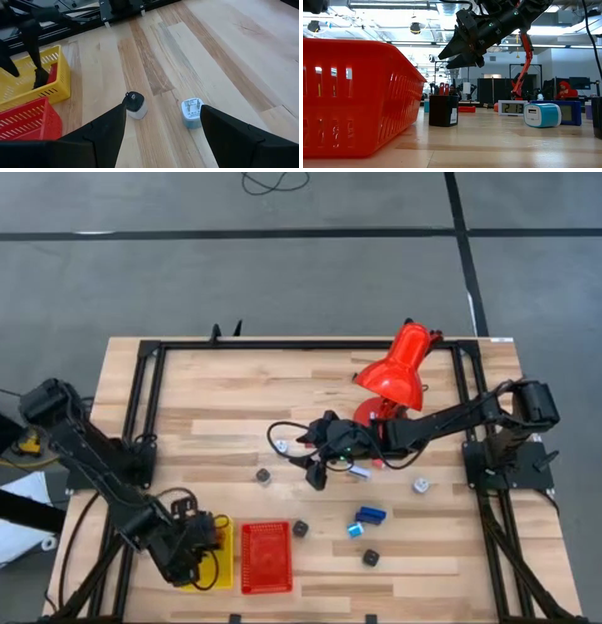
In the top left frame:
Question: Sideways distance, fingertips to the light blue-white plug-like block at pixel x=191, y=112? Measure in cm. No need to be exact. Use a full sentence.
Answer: I need to move sideways to line up with the light blue-white plug-like block at pixel x=191, y=112, and the move is 4 cm to the right.

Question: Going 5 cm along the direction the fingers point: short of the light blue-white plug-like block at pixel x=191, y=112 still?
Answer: Yes

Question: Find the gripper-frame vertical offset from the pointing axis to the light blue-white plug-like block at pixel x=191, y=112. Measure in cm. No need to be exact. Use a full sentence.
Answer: In the tool frame, the up-or-down offset from the tool line to the light blue-white plug-like block at pixel x=191, y=112 is 5 cm down.

